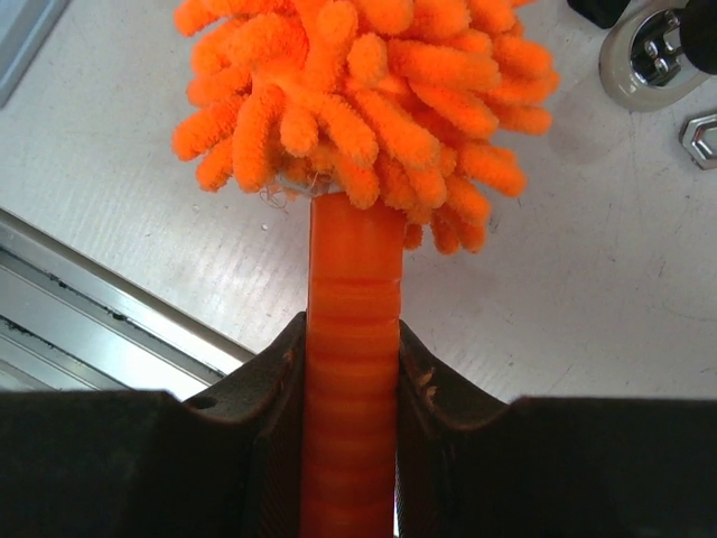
Estimate the camera's range to point <257, 93>.
0.097 m

What's the straight distance from point <661, 392> over to point <67, 324>?
0.267 m

is point <397, 252> behind point <661, 392> depth-wise
True or false?
False

How far does the camera sit from point <67, 324>?
0.200 m

